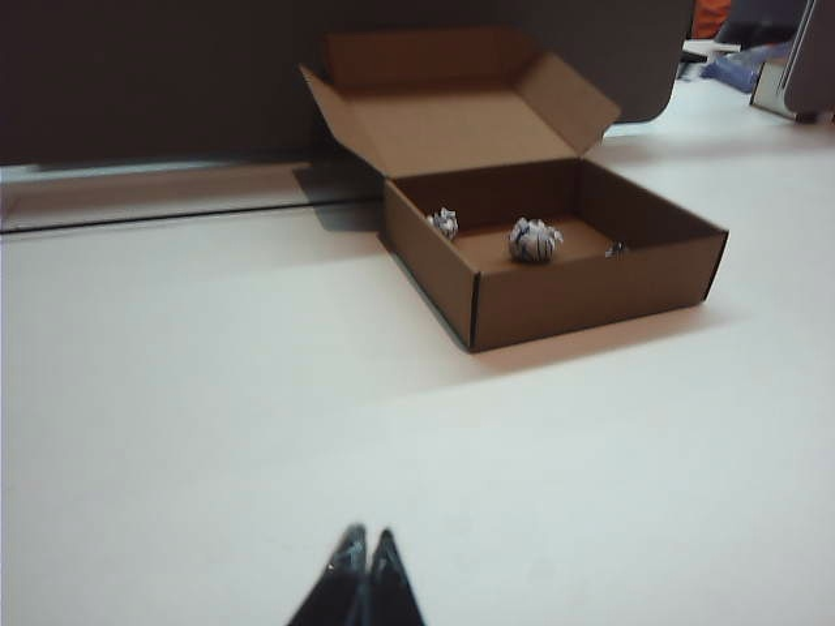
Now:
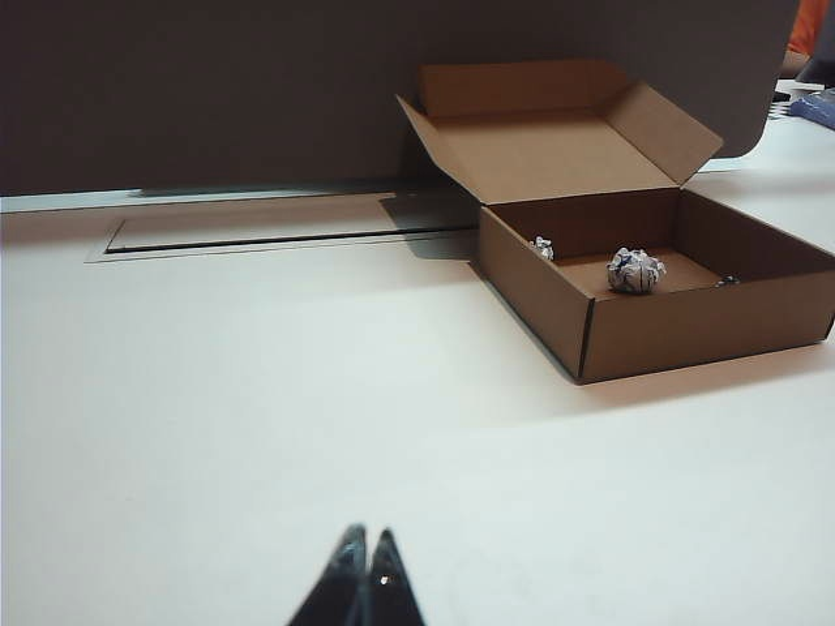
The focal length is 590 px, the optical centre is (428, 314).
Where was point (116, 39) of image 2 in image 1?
out of view
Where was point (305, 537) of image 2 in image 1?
[194, 516]
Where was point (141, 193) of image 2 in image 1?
[39, 168]
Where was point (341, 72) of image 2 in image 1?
[244, 39]
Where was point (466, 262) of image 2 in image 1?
[374, 234]
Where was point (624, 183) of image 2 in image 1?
[527, 153]
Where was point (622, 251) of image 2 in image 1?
[522, 221]
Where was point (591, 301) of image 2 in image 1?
[477, 277]
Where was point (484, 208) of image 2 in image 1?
[388, 181]
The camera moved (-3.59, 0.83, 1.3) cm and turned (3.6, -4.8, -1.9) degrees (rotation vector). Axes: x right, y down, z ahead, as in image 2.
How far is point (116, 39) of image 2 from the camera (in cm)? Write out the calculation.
Match in image 1: out of view, so can't triangulate
Depth ~ 58.4 cm
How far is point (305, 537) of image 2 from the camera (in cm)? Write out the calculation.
Match in image 1: (194, 516)
Lens distortion: small
With the camera's turn undone = (194, 516) rotated by (-3.6, 4.8, 1.9) degrees = (238, 545)
Shift in x = 238 - 305 = -67 px
Pixels from centre = 238 - 428 = -190 px
Depth = (focal length * move right - pixels from centre * move ahead) / shift = (590 * (-3.59) - (-190) * 1.3) / (-67) = (-2118.1 - (-247)) / (-67) = -1871.1 / (-67) = 27.9 cm
